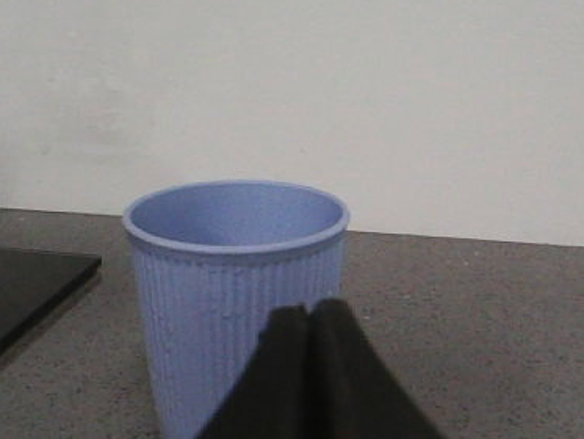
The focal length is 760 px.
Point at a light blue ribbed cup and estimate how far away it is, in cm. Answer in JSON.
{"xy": [235, 311], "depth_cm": 24.9}
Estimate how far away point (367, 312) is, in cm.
44.8
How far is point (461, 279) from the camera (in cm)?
49.2
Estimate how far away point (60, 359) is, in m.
0.388
